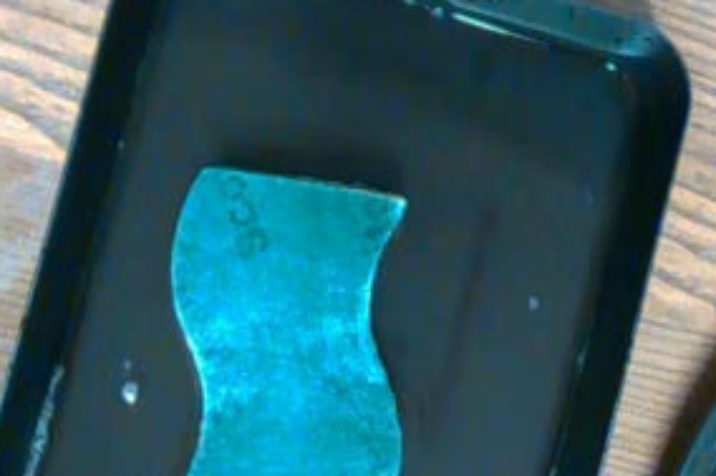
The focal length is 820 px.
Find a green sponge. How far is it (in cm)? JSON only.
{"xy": [281, 238], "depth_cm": 27.6}
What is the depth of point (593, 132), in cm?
30.6
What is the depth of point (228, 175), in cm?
27.6
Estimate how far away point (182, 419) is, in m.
0.281
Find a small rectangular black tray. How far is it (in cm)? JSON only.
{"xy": [323, 59], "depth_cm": 29.1}
